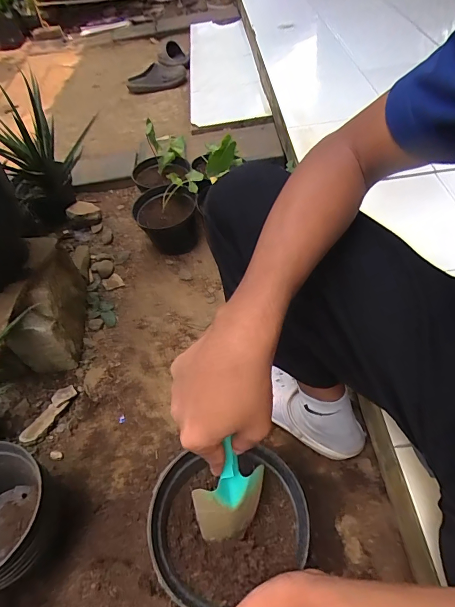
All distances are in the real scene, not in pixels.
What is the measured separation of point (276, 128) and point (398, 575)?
1.348 metres

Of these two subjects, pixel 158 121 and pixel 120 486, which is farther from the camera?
pixel 158 121

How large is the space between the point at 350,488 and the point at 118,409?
1.560 ft

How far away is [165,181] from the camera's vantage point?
3.376 feet

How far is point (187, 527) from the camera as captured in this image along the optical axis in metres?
0.468

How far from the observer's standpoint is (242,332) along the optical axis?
10.81 inches

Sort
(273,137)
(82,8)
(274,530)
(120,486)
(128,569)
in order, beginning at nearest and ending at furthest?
(274,530) → (128,569) → (120,486) → (273,137) → (82,8)

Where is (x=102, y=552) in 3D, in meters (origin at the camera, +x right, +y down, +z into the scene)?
(-0.194, 0.385, 0.583)

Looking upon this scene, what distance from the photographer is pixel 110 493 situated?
691mm

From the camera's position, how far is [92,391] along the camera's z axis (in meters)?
0.807

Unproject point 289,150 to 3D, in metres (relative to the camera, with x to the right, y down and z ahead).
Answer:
(0.206, -0.508, 1.253)

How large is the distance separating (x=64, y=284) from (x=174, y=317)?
0.854 feet

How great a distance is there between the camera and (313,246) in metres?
0.316

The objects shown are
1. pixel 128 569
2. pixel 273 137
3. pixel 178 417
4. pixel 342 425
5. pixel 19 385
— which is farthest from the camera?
pixel 273 137

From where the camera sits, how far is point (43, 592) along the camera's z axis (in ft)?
1.940

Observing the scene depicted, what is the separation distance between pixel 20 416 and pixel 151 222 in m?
0.521

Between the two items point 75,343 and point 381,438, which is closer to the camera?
point 381,438

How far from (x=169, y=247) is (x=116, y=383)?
41.2 cm

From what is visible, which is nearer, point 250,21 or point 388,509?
point 388,509

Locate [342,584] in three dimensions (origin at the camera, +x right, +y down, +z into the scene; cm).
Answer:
(10.6, 25.7, 34.5)

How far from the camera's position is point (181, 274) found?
1.010 metres

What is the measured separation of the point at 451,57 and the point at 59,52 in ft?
6.409

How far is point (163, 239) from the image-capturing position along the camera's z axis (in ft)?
3.298
